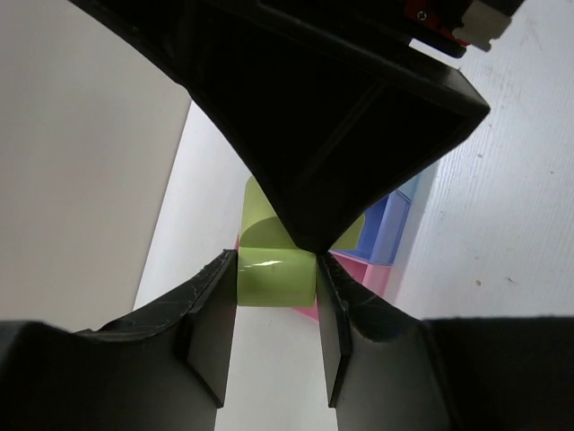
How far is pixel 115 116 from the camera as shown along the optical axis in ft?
1.665

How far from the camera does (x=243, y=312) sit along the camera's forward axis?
486 millimetres

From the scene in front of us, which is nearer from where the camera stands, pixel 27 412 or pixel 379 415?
pixel 27 412

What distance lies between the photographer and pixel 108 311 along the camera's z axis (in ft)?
1.886

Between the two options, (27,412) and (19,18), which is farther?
(19,18)

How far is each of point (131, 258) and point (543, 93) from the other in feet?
1.964

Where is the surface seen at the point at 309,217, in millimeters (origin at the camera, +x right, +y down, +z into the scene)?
(7, -1, 116)

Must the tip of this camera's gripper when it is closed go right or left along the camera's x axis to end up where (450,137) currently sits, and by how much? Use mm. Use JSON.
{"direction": "right", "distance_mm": 41}

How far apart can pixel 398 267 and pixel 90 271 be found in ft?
1.480

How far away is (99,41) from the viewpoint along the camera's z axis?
1.528 ft

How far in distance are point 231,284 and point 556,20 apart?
0.415 metres

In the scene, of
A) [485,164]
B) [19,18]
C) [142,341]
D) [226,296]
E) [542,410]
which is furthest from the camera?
[19,18]

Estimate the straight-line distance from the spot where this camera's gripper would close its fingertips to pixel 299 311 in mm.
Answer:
297

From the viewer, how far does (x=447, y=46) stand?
7.6cm

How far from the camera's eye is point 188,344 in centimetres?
7.4

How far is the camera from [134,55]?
0.511 meters

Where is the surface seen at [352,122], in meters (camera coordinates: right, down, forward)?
(0.015, -0.023, 0.084)

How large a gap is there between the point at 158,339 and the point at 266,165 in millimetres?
56

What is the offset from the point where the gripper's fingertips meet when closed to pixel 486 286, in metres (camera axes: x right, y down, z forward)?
(0.199, 0.049, 0.192)

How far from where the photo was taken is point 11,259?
44.3cm

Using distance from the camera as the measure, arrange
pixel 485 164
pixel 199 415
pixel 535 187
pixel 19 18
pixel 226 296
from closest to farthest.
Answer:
pixel 199 415, pixel 226 296, pixel 535 187, pixel 485 164, pixel 19 18

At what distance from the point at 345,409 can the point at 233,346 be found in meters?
0.443

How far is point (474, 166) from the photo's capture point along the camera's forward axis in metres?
0.360

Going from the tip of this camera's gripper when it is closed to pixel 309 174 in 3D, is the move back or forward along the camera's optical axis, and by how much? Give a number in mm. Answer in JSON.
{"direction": "back", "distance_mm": 49}

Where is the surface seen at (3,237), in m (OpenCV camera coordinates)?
(-0.355, 0.021, 0.430)

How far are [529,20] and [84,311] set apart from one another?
68.5 centimetres

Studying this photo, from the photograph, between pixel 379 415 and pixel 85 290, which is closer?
pixel 379 415
